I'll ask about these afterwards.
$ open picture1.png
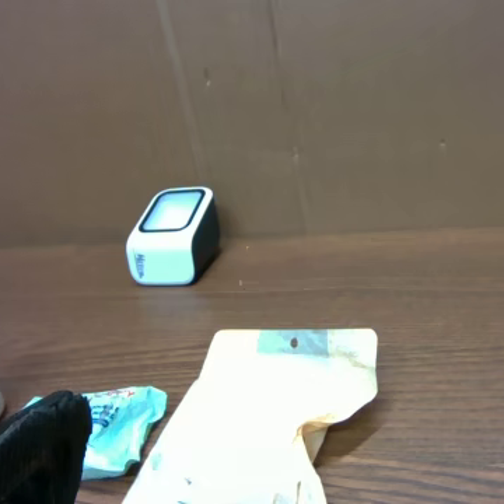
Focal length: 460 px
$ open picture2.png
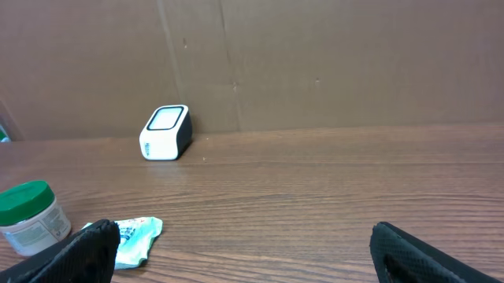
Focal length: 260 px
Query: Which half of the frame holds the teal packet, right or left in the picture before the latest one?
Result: Left.
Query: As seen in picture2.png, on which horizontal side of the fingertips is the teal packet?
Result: Left.
